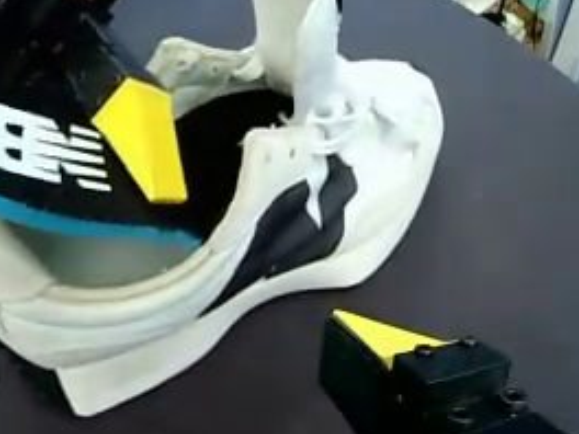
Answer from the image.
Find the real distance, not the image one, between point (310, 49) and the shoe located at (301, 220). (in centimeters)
7.4
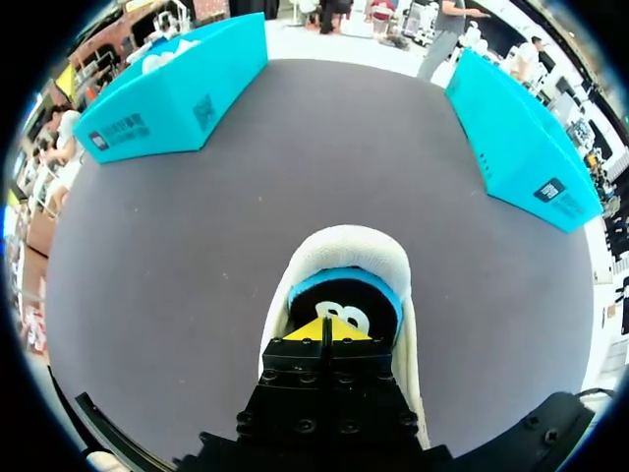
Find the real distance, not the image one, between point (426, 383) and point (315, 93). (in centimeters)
41.7
